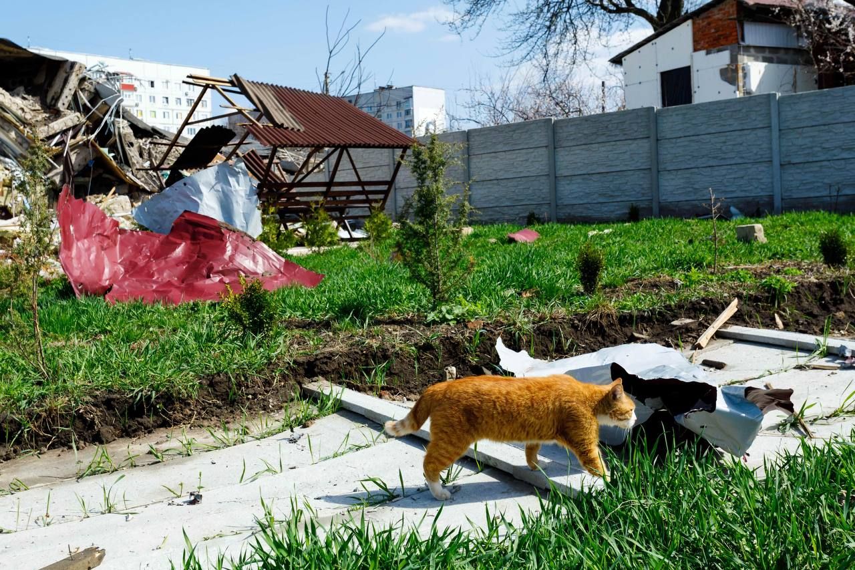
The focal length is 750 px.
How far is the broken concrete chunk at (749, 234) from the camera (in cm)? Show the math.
Edge pixels: (735, 233), (764, 233)
Actual size ≈ 33.2 cm
Apparent size = 764 − 735 = 29 px
Depth = focal length × actual size / apparent size = 750 × 33.2 / 29 = 858.6 cm
